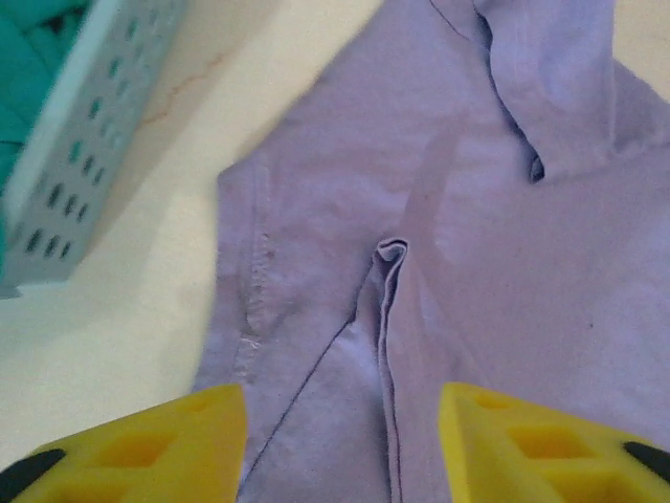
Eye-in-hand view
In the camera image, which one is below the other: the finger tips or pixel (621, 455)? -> pixel (621, 455)
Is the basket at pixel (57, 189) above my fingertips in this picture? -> yes
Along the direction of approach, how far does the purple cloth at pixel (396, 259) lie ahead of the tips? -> 116 mm
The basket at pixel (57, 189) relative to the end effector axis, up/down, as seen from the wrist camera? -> 37 mm up
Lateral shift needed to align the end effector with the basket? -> 83 mm to the left
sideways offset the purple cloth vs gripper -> 28 mm to the right
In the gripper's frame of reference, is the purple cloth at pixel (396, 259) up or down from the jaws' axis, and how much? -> 22 mm down
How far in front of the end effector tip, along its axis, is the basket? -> 45 mm
